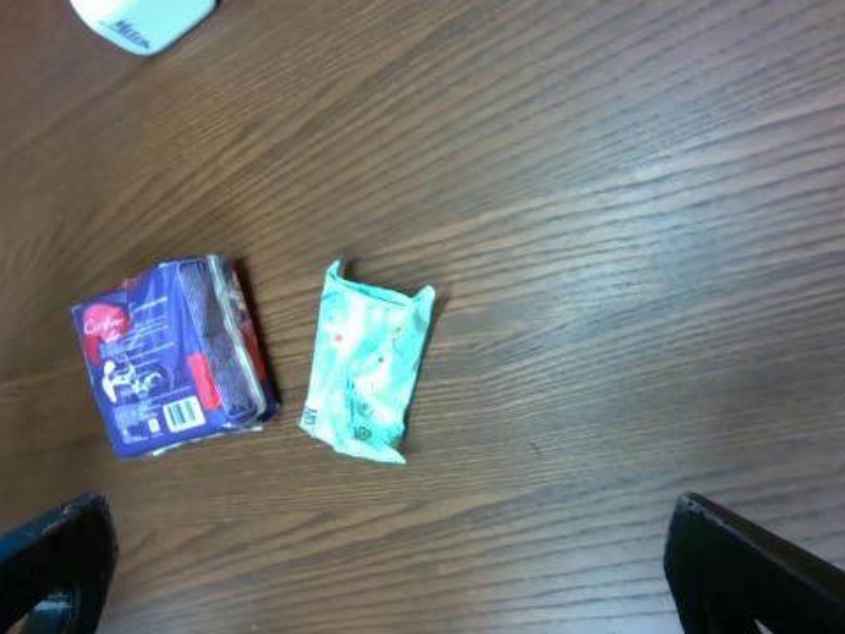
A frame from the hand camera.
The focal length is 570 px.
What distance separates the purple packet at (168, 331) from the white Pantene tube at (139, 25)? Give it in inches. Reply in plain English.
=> The real-world distance between the purple packet at (168, 331) and the white Pantene tube at (139, 25) is approximately 9.1 in.
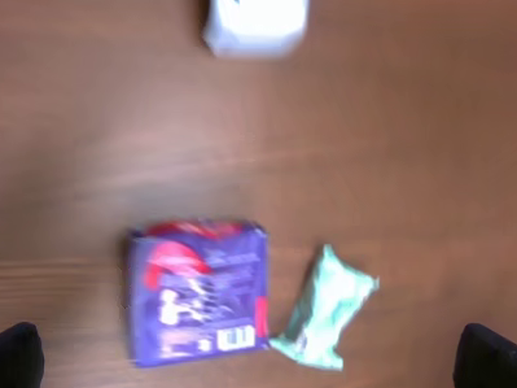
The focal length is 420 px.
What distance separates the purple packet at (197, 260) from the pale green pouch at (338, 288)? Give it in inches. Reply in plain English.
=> The real-world distance between the purple packet at (197, 260) and the pale green pouch at (338, 288) is approximately 7.0 in.
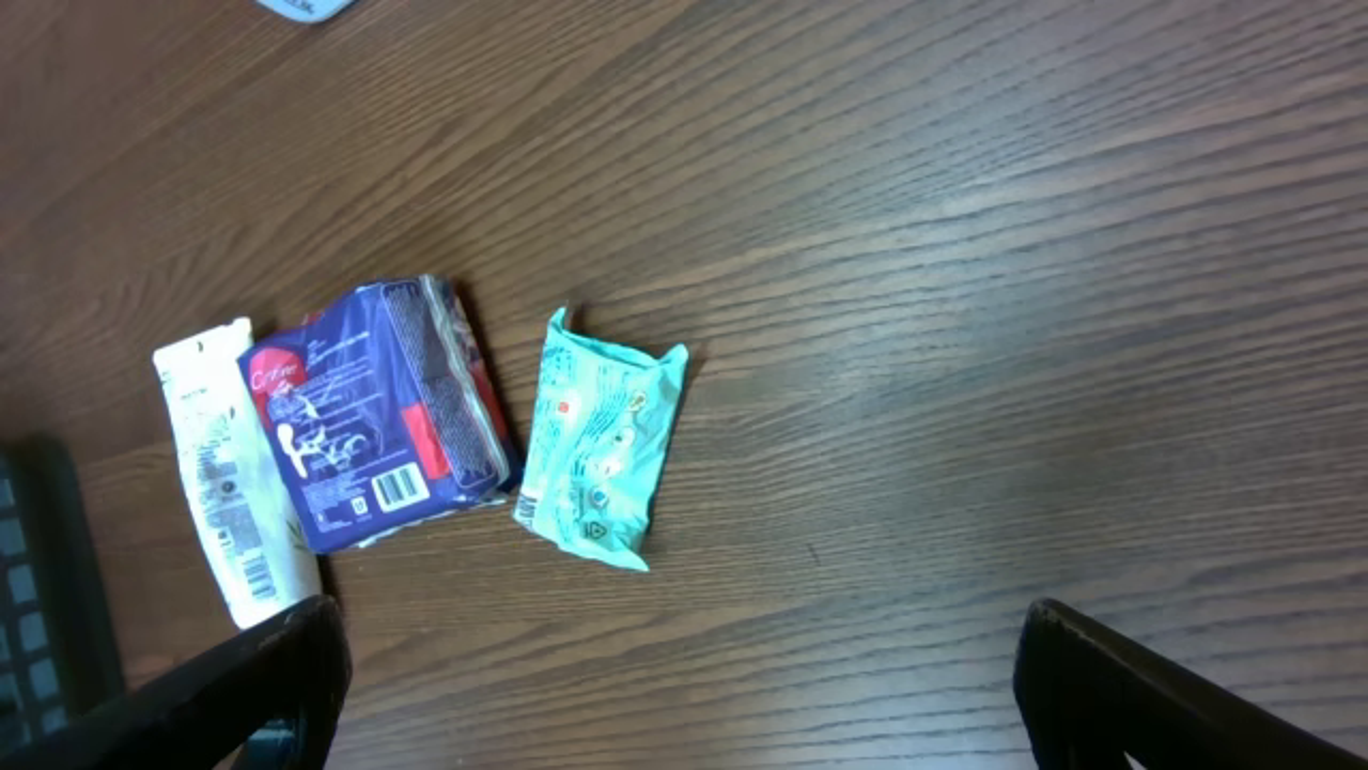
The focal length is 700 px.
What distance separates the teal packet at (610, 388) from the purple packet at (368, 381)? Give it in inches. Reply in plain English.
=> The real-world distance between the teal packet at (610, 388) and the purple packet at (368, 381) is approximately 4.8 in.
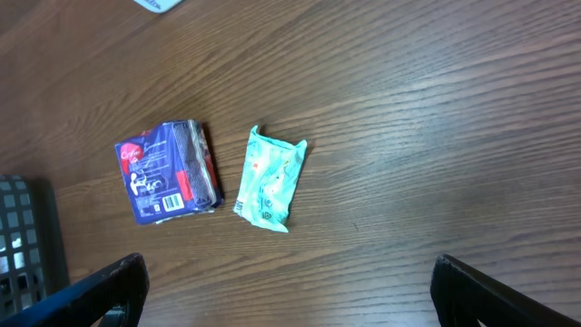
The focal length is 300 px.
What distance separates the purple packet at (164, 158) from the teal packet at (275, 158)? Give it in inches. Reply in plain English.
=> The real-world distance between the purple packet at (164, 158) and the teal packet at (275, 158) is approximately 5.8 in.
